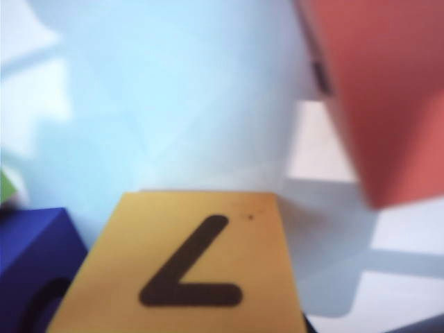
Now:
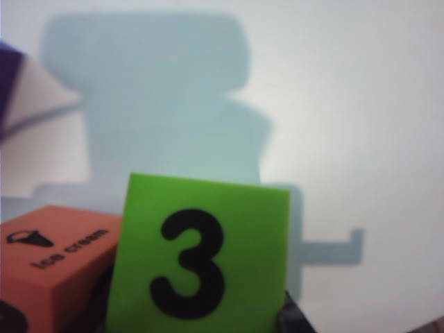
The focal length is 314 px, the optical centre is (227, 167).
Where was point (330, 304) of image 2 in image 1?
out of view
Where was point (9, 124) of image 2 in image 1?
out of view
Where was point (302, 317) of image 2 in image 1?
on the gripper
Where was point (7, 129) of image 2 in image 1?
out of view
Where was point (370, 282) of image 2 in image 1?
out of view
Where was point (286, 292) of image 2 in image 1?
on the gripper
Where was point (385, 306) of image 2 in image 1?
out of view
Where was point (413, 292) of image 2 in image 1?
out of view
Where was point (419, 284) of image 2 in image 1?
out of view
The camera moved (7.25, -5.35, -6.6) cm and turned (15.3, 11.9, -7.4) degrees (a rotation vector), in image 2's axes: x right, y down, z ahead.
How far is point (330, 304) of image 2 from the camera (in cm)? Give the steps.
Same point in image 1: out of view, so can't triangulate
Depth ≈ 15.9 cm
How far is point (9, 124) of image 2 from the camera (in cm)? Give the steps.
Same point in image 1: out of view, so can't triangulate
Depth ≈ 13.6 cm
